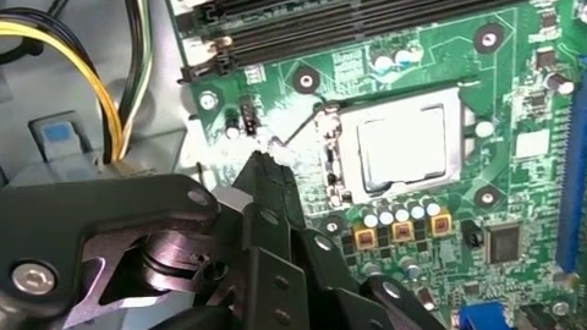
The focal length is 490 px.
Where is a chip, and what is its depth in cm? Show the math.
Pixel: (504, 237)
Opposite edges: (488, 244), (520, 244)
Span in the image = 520 - 488 = 32 px
Physical span: about 1.6 cm
Distance = focal length * physical span / span in the image = 490 * 1.6 / 32 = 24.5 cm
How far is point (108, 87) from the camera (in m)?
0.22
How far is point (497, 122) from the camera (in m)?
0.21
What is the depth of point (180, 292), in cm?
11.9
